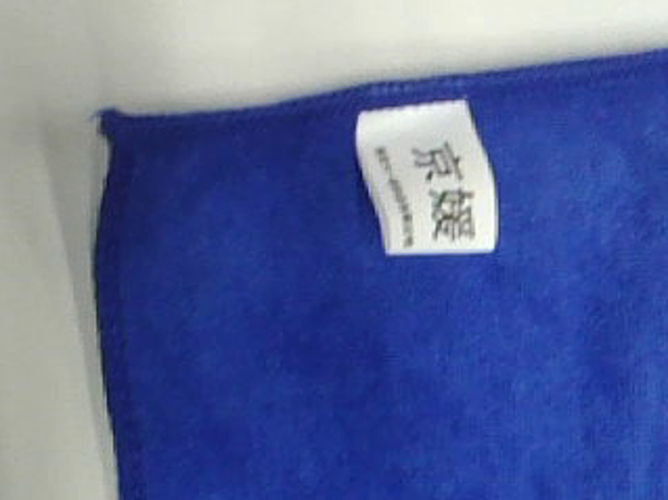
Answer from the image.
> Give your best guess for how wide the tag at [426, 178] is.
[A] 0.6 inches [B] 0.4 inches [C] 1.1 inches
[C] 1.1 inches
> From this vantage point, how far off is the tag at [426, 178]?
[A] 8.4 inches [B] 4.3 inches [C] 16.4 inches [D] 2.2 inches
[A] 8.4 inches
